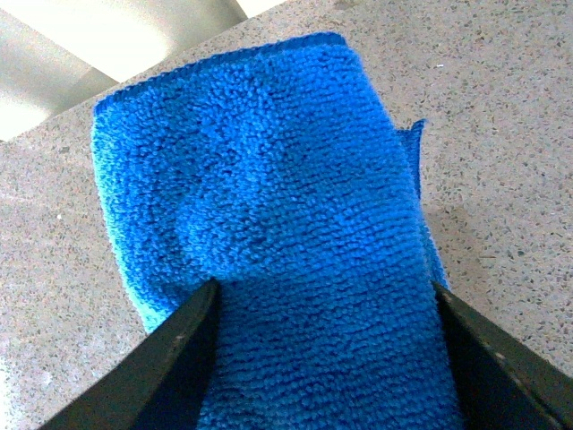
(1) As viewed from the wrist camera, by how much is the towel at (268,224) above or below the gripper's line? Measure in centimetres.
Solution: Up: 2.3cm.
(2) left or right of the jaws: the towel at (268,224)
Solution: Left.
